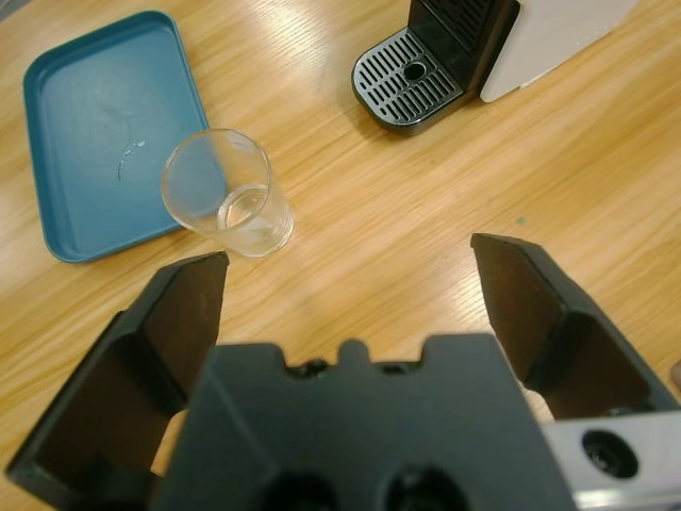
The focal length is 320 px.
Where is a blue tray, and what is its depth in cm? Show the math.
Position in the image: (106, 129)
Edge pixels: (31, 164), (203, 108)
Size in pixels = sqrt((203 - 31)^2 + (164 - 108)^2) = 181 px
Real size: about 17.3 cm
Depth = focal length * real size / size in pixels = 320 * 17.3 / 181 = 30.6 cm
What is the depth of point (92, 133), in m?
0.304
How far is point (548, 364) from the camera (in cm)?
8.0
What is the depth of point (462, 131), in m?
0.292
